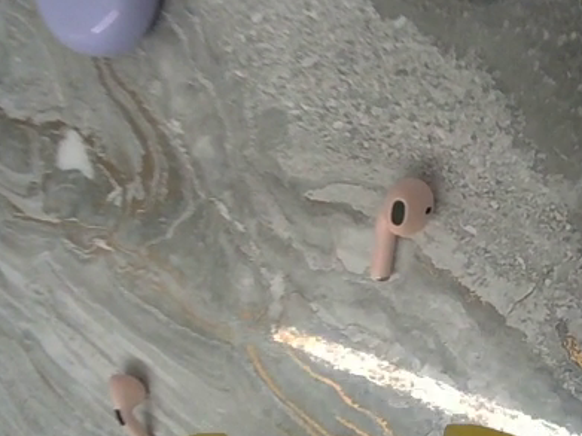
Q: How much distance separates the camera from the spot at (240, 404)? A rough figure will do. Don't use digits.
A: Eight inches.
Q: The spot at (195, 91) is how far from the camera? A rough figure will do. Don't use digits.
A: Eight inches.
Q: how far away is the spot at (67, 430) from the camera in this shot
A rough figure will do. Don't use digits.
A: Eleven inches.
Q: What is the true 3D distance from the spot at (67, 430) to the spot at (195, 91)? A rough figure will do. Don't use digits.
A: Seven inches.
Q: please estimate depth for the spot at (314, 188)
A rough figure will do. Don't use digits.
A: Seven inches.
